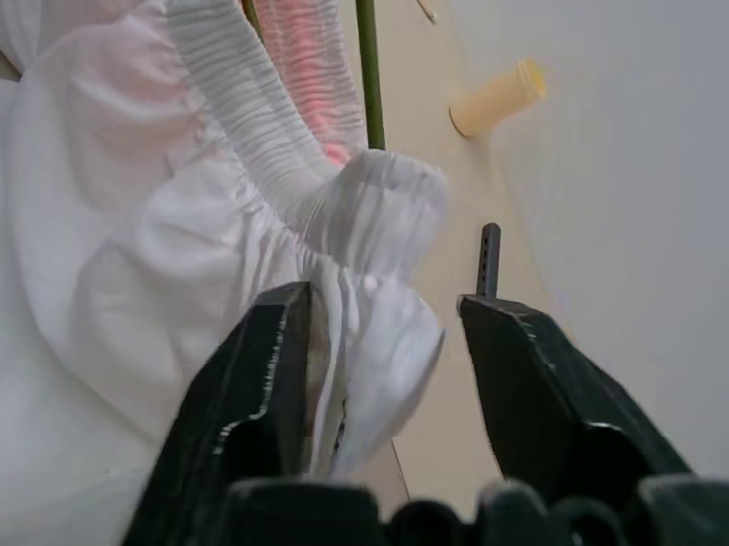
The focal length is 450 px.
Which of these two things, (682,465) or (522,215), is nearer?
(682,465)

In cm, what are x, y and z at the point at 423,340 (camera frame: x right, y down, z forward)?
(1.3, 1.5, 9.3)

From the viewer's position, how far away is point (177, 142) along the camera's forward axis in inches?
5.04

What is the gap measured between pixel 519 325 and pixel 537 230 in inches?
24.55

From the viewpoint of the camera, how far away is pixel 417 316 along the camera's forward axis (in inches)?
3.73

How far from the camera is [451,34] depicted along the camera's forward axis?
2.269 ft

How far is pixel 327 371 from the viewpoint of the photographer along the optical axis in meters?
0.088

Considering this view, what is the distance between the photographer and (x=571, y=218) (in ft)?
2.037

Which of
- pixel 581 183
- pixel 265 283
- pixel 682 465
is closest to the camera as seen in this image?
pixel 682 465

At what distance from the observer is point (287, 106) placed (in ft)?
0.417

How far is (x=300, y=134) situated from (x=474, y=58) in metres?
0.641

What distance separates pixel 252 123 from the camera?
0.126 meters

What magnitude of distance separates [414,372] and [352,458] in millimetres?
20

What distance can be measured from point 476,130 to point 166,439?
603 mm

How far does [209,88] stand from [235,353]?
88 mm

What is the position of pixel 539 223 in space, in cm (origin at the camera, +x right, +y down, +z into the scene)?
(26.1, -6.6, 64.7)

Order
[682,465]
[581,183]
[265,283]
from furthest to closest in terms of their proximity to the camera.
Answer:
[581,183]
[265,283]
[682,465]

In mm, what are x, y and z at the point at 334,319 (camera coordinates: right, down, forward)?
(-5, 10, 91)

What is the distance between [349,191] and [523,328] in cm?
4.9

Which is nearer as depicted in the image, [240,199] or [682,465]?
[682,465]

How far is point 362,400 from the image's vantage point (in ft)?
0.280

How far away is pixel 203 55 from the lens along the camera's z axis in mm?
123

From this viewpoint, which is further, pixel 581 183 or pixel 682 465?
pixel 581 183
